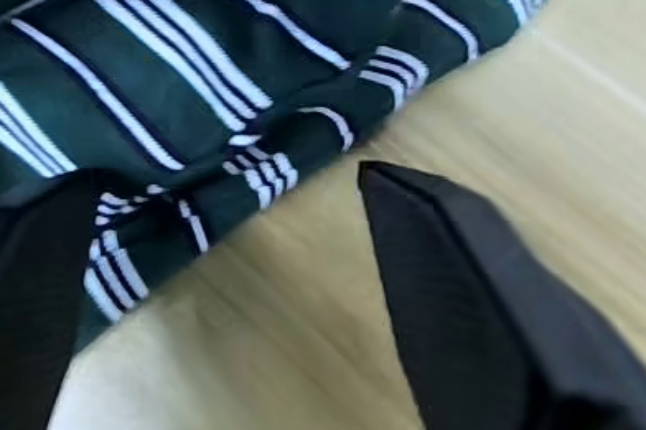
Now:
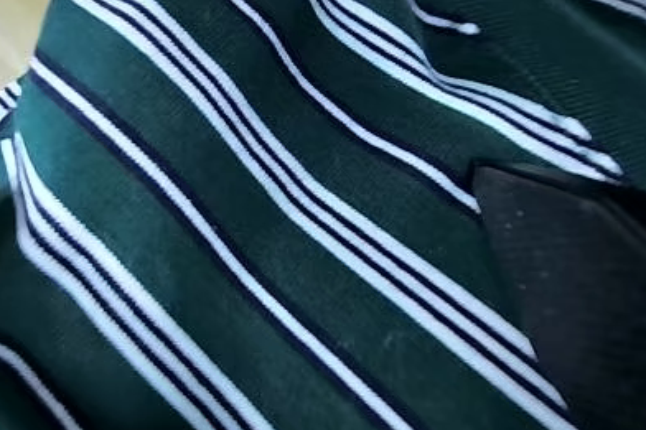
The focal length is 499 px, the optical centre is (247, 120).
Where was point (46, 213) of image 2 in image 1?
out of view
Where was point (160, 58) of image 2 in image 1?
out of view
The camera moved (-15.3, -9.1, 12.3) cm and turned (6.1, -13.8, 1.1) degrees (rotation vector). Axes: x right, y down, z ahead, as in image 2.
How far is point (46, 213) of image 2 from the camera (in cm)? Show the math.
In image 1: out of view, so can't triangulate
Depth by eye ≈ 8.8 cm
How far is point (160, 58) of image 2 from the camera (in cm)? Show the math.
In image 1: out of view, so can't triangulate
Depth by eye ≈ 9.5 cm
